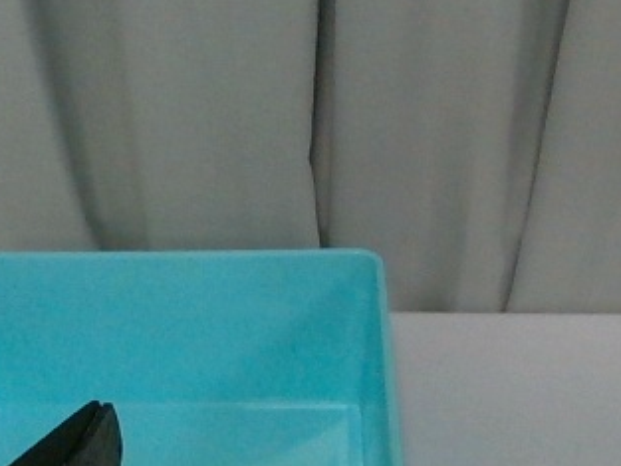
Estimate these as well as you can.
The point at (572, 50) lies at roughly 41.4cm from the camera.
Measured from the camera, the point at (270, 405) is 45.6cm away.
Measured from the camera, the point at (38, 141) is 46.0cm away.
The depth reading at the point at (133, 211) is 50.0cm.
